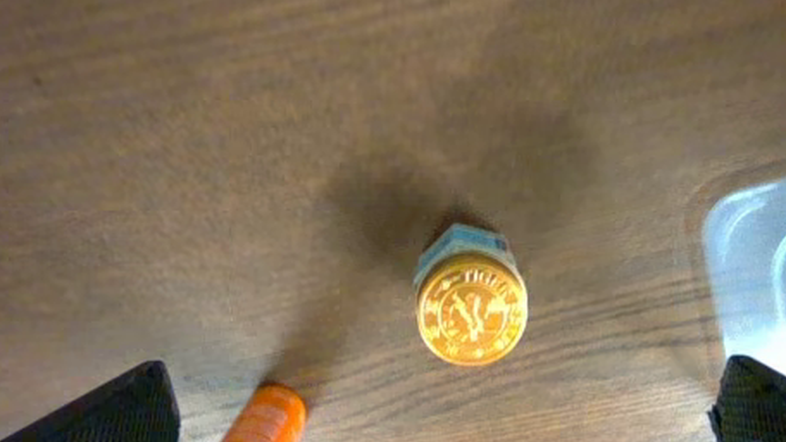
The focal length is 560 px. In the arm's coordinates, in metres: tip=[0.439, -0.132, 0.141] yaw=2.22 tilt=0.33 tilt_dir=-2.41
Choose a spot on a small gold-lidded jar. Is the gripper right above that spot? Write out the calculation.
Small gold-lidded jar: at (471, 301)
Spot straight below the gripper: (457, 247)
Gap right in the picture ≈ 0.005 m
Gap up in the picture ≈ -0.017 m
Picture right, in the arm's axes = (cos(yaw), sin(yaw)) = (cos(2.22), sin(2.22)) = (-0.605, 0.797)
Picture up, in the arm's axes = (-sin(yaw), cos(yaw)) = (-0.797, -0.605)
Move = gap right * picture right + gap up * picture up = 0.005 * (-0.605, 0.797) + (-0.017) * (-0.797, -0.605) = (0.011, 0.014) m
New position = tip + move = (0.439, -0.132) + (0.011, 0.014) = (0.450, -0.118) m
Length of the move = sqrt(0.011^2 + 0.014^2) = 0.018 m
Lined up (within 0.02 m)? 0.018 < 0.02, so yes
